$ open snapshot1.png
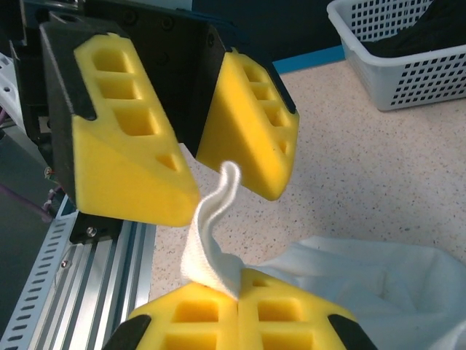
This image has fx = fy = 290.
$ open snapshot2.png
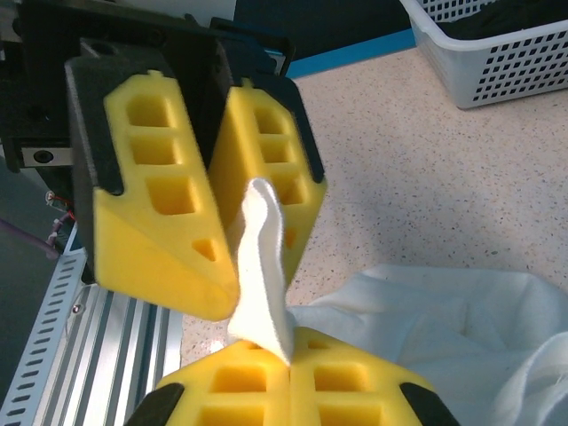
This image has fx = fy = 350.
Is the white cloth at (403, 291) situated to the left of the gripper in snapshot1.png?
No

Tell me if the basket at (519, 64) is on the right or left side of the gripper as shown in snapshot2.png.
right

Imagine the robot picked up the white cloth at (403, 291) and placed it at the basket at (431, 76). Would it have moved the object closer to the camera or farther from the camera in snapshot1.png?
farther

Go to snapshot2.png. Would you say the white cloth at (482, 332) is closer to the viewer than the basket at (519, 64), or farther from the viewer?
closer

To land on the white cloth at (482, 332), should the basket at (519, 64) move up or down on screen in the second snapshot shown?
down

